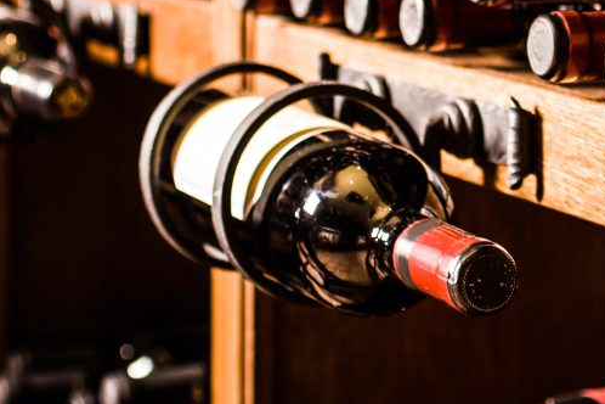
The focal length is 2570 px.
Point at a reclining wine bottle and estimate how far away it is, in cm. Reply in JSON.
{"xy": [312, 206], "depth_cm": 114.1}
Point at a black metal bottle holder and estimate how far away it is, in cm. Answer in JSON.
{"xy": [230, 161], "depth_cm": 116.1}
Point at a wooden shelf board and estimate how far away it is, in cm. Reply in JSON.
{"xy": [575, 128], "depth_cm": 115.1}
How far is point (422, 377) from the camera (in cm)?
148.0
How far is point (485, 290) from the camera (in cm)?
105.4
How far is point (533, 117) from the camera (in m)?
1.176
